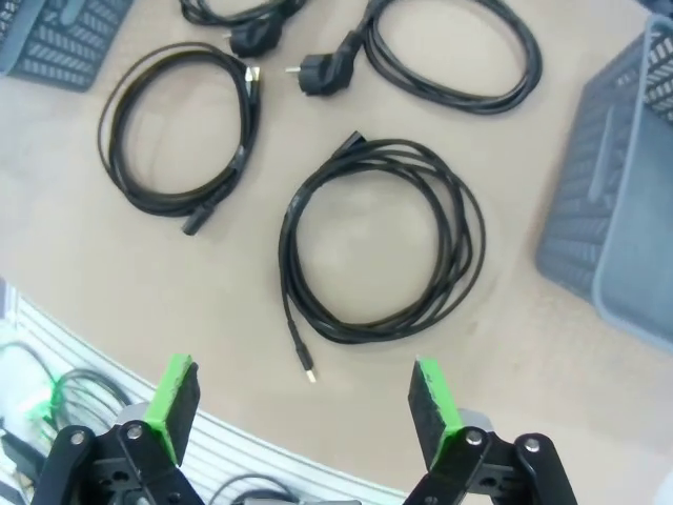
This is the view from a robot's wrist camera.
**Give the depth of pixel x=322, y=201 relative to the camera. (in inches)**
12.7 in

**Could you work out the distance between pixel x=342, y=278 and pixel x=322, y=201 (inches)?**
2.7 in

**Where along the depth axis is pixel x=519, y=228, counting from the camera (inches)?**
11.9 in

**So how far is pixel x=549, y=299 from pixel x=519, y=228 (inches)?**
2.7 in

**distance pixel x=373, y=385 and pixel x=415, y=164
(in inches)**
7.7 in

